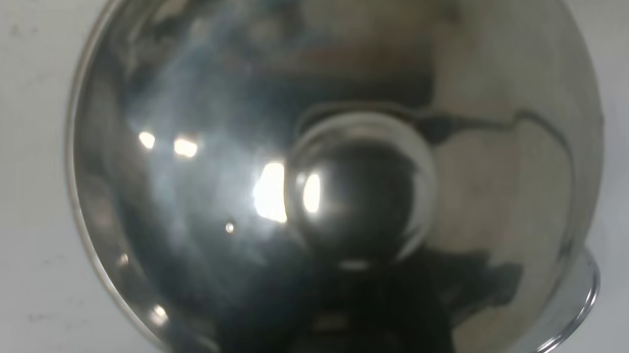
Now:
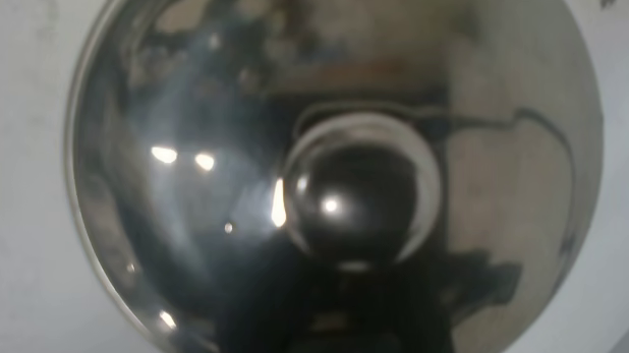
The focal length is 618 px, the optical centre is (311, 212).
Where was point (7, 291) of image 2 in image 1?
[62, 302]
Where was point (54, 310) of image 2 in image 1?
[105, 324]
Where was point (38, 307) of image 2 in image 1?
[90, 320]
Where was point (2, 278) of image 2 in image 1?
[59, 289]
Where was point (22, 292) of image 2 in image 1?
[76, 304]
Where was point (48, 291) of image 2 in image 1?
[100, 305]
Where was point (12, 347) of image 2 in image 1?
out of view
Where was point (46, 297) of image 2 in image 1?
[98, 311]
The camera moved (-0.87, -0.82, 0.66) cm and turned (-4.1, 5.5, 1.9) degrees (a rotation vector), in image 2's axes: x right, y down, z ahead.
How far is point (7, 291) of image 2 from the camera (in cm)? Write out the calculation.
Match in image 1: (62, 302)
Lens distortion: small
With the camera's turn undone = (62, 302) rotated by (4.1, -5.5, -1.9) degrees = (-5, 270)
Parallax in y = 270 - 291 = -21 px
Pixels from centre = 270 - 212 = 58 px
Depth = (focal length * move down - pixels from centre * move ahead) / parallax = (618 * (-0.82) - 58 * 0.66) / (-21) = (-506.76 - 38.28) / (-21) = -545.04 / (-21) = 26.0 cm
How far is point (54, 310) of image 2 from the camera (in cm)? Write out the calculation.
Match in image 1: (105, 324)
Lens distortion: small
With the camera's turn undone = (105, 324) rotated by (4.1, -5.5, -1.9) degrees = (43, 290)
Parallax in y = 290 - 310 = -20 px
Pixels from centre = 290 - 212 = 78 px
Depth = (focal length * move down - pixels from centre * move ahead) / parallax = (618 * (-0.82) - 78 * 0.66) / (-20) = (-506.76 - 51.48) / (-20) = -558.24 / (-20) = 27.9 cm
